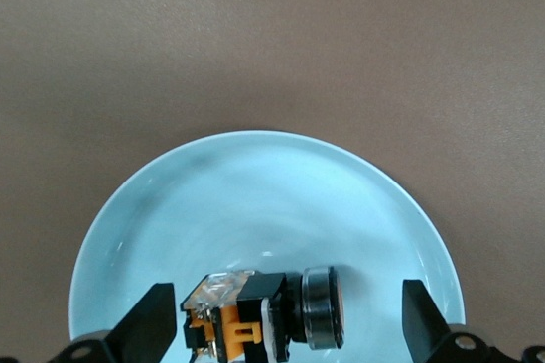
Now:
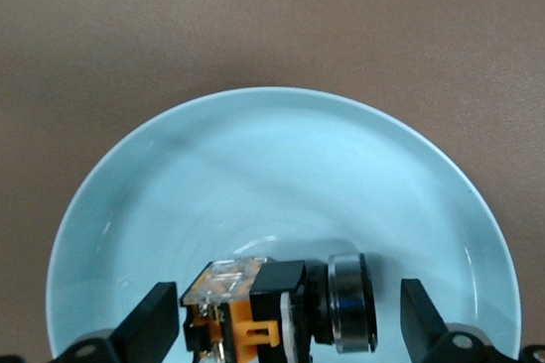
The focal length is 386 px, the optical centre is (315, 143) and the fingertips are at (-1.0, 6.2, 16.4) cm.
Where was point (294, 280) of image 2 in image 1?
[274, 289]
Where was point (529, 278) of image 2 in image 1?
[477, 285]
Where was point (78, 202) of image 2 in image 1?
[97, 226]
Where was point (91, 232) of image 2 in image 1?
[107, 250]
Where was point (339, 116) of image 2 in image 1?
[312, 152]
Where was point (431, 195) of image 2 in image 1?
[390, 217]
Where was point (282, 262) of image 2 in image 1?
[266, 274]
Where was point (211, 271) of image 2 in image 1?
[208, 282]
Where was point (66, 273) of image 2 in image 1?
[86, 285]
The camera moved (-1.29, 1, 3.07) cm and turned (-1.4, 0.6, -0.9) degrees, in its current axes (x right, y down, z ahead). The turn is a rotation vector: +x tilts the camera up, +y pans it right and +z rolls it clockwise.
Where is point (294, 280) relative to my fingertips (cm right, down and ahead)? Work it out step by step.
Same point in image 1: (274, 289)
Lens distortion: small
With the camera's turn undone = (274, 289) rotated by (1.4, -0.6, 0.9) degrees = (268, 278)
Disparity in x = 268 - 294 = -26 px
Pixels from centre = 268 - 315 = -47 px
Depth = (focal length * move right - pixels from centre * move ahead) / disparity = (386 * (-1.29) - (-47) * 3.07) / (-26) = (-497.94 - (-144.29)) / (-26) = -353.65 / (-26) = 13.6 cm
Right of the camera = (x - centre x) * depth / focal length = (294 - 315) * 13.6 / 386 = -0.7 cm
Down from the camera = (y - centre y) * depth / focal length = (280 - 143) * 13.6 / 386 = 4.8 cm
Offset = (right, down, depth) - fingertips = (-0.7, 4.8, 13.6) - (-1.0, 6.2, 16.4) = (0.3, -1.4, -2.8) cm
Is that point where the fingertips would close? maybe
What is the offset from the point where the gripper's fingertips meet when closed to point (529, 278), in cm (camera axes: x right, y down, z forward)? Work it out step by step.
Same point in image 1: (477, 285)
Lens distortion: small
With the camera's turn undone = (477, 285) rotated by (1.4, -0.6, 0.9) degrees = (469, 276)
Disparity in x = 469 - 529 = -60 px
Pixels from centre = 469 - 315 = 154 px
Depth = (focal length * move right - pixels from centre * move ahead) / disparity = (386 * (-1.29) - 154 * 3.07) / (-60) = (-497.94 - 472.78) / (-60) = -970.72 / (-60) = 16.2 cm
Right of the camera = (x - centre x) * depth / focal length = (529 - 315) * 16.2 / 386 = 9.0 cm
Down from the camera = (y - centre y) * depth / focal length = (278 - 143) * 16.2 / 386 = 5.7 cm
Offset = (right, down, depth) - fingertips = (9.0, 5.7, 16.2) - (-1.0, 6.2, 16.4) = (10.0, -0.5, -0.2) cm
Is that point where the fingertips would close? no
